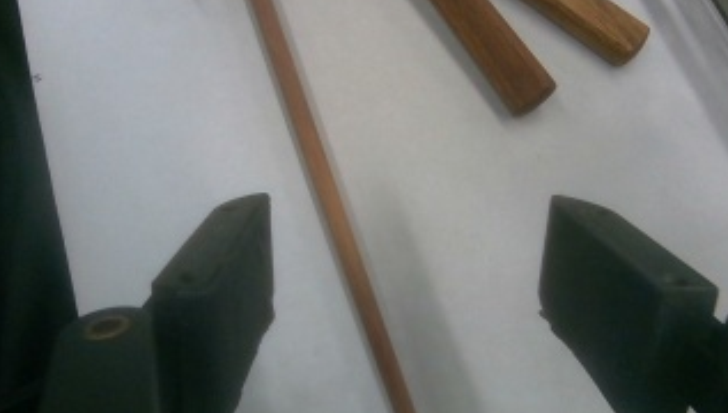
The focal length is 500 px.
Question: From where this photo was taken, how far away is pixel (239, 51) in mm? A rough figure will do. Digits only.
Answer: 173

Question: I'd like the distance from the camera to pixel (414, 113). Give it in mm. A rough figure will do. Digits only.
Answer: 170

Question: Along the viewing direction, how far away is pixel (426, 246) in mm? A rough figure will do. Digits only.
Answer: 159

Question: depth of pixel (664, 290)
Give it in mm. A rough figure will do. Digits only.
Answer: 68

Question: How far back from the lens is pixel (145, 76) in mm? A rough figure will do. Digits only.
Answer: 170

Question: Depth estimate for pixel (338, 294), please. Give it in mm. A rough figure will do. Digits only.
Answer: 154

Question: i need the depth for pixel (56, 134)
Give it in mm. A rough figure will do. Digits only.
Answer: 163

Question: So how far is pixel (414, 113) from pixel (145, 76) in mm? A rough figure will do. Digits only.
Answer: 93

